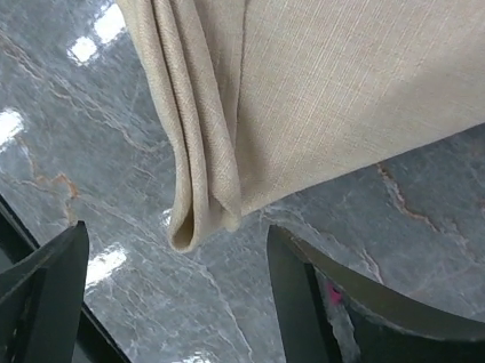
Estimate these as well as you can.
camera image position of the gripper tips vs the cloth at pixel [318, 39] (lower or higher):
Lower
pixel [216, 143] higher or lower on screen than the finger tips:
Higher
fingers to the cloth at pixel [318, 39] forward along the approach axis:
2.6 inches
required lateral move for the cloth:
Right
